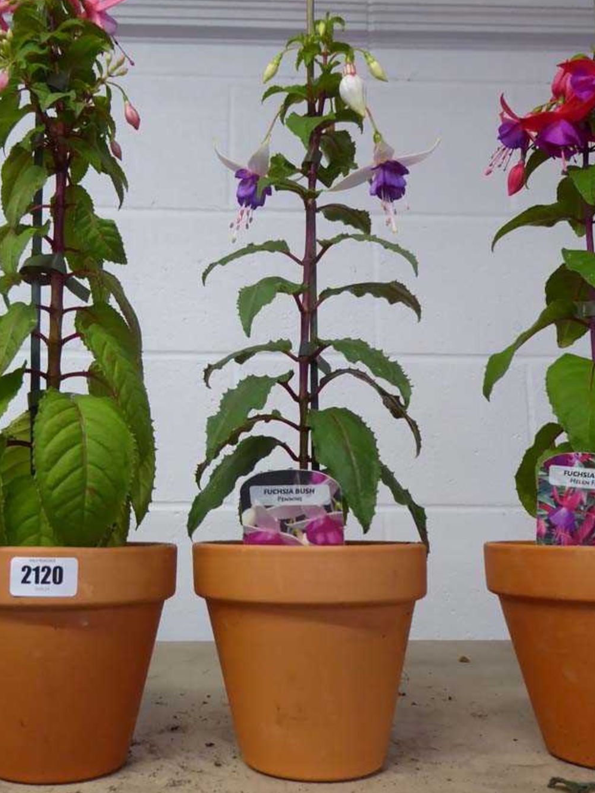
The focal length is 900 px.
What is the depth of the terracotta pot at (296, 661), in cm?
74.0
